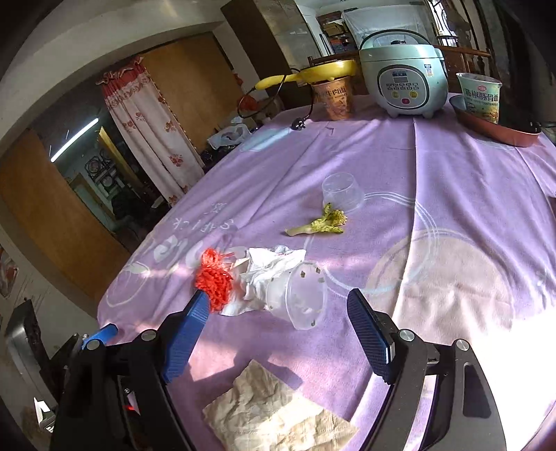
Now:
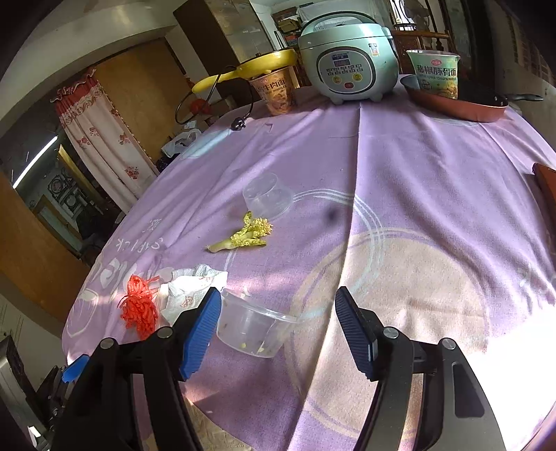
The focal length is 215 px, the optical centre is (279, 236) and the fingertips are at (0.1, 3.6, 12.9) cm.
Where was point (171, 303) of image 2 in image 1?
[247, 277]
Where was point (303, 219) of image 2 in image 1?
[374, 214]
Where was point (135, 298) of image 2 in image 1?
[213, 269]
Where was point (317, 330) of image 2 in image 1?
[388, 303]
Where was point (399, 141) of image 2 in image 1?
[449, 158]
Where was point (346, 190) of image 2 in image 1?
[407, 195]
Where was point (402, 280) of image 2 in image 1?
[451, 268]
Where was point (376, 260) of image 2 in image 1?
[433, 252]
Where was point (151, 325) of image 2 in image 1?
[224, 295]
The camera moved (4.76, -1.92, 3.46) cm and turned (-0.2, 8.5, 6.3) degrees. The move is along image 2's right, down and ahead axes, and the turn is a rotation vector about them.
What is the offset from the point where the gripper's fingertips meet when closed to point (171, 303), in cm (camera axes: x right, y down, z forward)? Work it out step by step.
Match in image 1: (247, 277)
Lens distortion: too large to triangulate
Depth by eye ≈ 16.2 cm
Right of the camera ≈ -9.3 cm
Down from the camera ≈ 5.8 cm
Offset = (right, down, depth) - fingertips = (-9.3, 5.8, 16.2) - (0.1, 3.6, 12.9) = (-9.4, 2.2, 3.3) cm
Between the fingers? no
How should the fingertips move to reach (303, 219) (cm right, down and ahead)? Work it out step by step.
Match in image 1: (374, 214)
Lens distortion: too large to triangulate
Depth by eye ≈ 21.2 cm
Right of the camera = (x - centre x) · depth / focal length = (303 - 279) · 21.2 / 215 = 2.4 cm
Down from the camera = (y - centre y) · depth / focal length = (219 - 236) · 21.2 / 215 = -1.7 cm
Offset = (right, down, depth) - fingertips = (2.4, -1.7, 21.2) - (0.1, 3.6, 12.9) = (2.3, -5.3, 8.3) cm
Between the fingers? no
